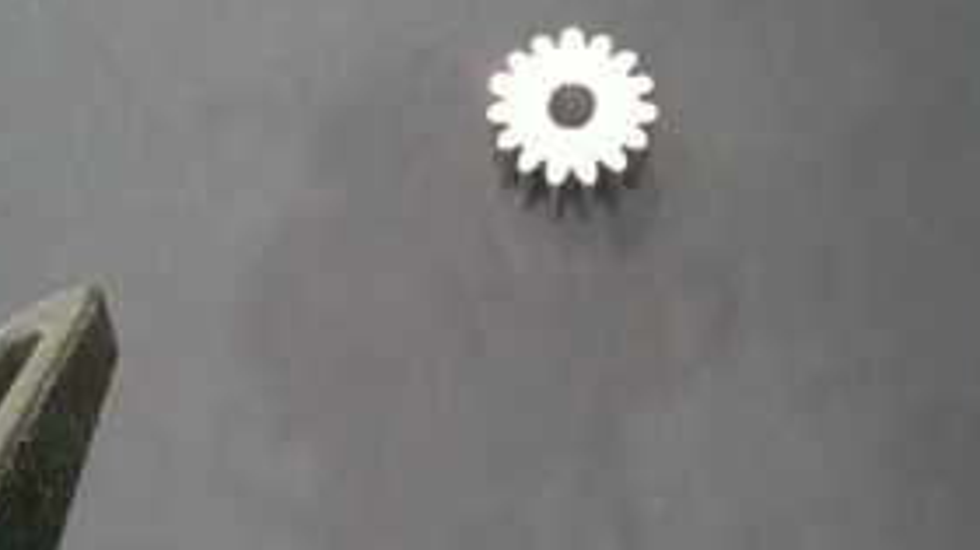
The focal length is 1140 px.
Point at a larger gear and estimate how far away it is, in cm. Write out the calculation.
Pixel: (572, 110)
Opposite edges: (500, 131), (651, 86)
Size in the image = √((651 - 500)² + (131 - 86)²) = 158 px
True size ≈ 4.8 cm
Distance = focal length × true size / size in the image = 1140 × 4.8 / 158 = 34.6 cm
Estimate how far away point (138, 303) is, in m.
0.378
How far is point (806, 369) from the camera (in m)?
0.359
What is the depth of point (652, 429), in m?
0.358
